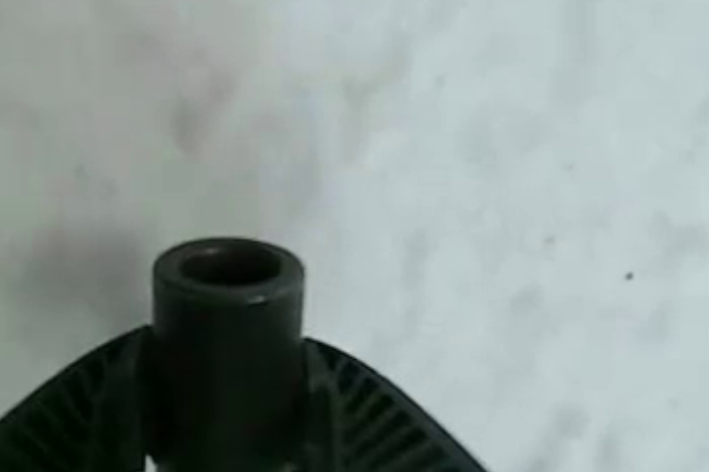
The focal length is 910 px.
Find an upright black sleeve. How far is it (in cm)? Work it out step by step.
Pixel: (229, 341)
Edge pixels: (165, 390), (302, 390)
Apparent span = 302 - 165 = 137 px
Actual span: about 1.8 cm
Depth = focal length * actual span / apparent span = 910 * 1.8 / 137 = 12.0 cm
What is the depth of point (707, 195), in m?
0.150
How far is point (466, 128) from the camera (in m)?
0.144
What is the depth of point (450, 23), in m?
0.142
